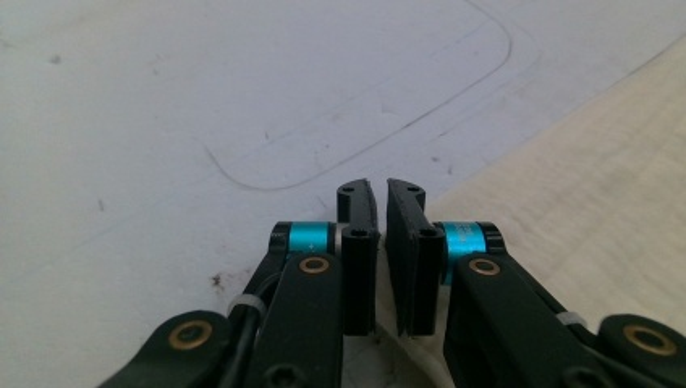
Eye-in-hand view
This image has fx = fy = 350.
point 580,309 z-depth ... 9.8cm.
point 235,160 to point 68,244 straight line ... 6.3cm.
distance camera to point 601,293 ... 10.0cm.
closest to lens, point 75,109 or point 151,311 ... Point 151,311.
